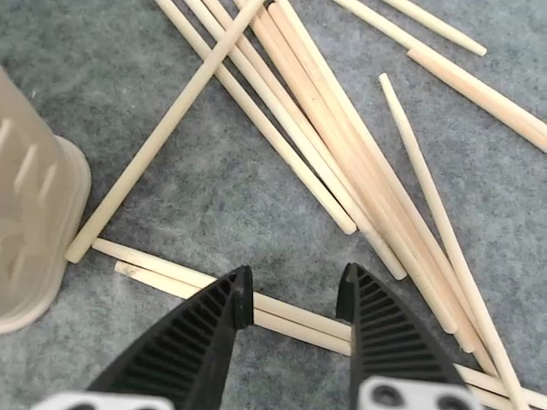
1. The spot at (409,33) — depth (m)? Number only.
0.200
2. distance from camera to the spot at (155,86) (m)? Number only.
0.167
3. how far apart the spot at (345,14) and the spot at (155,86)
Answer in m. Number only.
0.101
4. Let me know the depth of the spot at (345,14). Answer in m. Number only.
0.194
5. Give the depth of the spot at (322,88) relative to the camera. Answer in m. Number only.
0.175
